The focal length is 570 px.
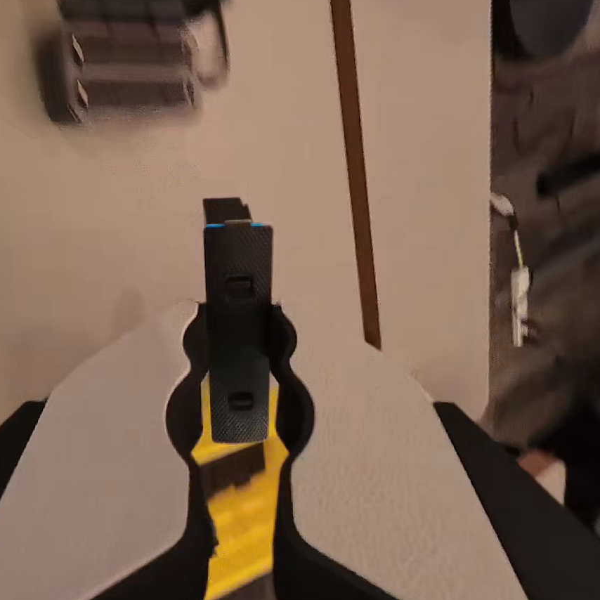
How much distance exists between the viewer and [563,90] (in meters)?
1.795

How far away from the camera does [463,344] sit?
62.3 centimetres

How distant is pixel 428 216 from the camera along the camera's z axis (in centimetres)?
54.1

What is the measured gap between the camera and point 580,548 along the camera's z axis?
0.073 metres

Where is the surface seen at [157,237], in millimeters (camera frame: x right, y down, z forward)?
(-98, -41, 376)

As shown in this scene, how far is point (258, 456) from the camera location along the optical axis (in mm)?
420

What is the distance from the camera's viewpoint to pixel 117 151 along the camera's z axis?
348 mm

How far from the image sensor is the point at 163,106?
0.305 meters

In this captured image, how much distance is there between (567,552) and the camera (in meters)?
0.072

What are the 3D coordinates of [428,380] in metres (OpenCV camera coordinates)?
(0.128, 0.087, 0.602)

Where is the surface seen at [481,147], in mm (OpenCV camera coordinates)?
(164, -138, 565)

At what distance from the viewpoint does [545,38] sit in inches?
62.78
